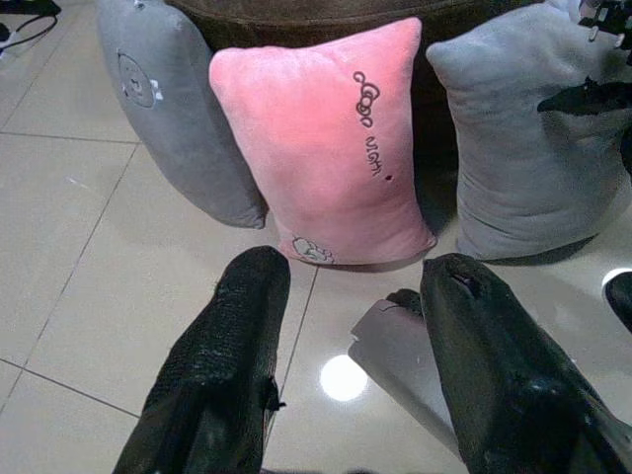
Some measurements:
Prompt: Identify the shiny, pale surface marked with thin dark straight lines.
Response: It is a tiled floor.

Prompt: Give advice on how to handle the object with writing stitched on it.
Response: Grip the soft cushion firmly by its edge or a corner, letting the fabric squash between the fingers before lifting.

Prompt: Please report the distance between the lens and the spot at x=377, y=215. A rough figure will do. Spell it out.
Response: Five hundred fifty-five millimetres.

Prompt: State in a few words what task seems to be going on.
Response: Picking up or arranging items on the floor

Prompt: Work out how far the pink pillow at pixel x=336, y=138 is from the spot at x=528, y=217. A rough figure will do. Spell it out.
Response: Two hundred eighty-one millimetres.

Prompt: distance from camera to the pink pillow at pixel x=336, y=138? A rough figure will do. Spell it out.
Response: Four hundred sixty-six millimetres.

